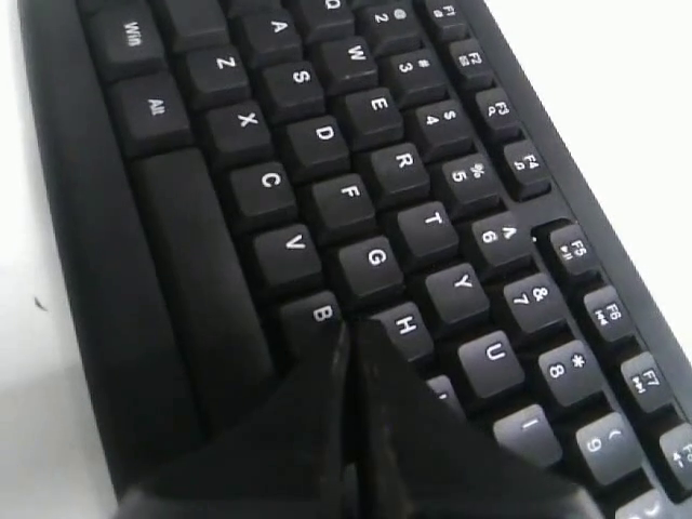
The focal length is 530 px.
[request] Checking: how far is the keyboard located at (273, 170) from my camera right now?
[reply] About 140 mm
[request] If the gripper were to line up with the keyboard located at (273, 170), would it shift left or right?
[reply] Left
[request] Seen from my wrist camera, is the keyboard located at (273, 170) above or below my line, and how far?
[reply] Up 41 mm
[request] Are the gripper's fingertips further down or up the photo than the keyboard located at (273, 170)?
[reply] Down
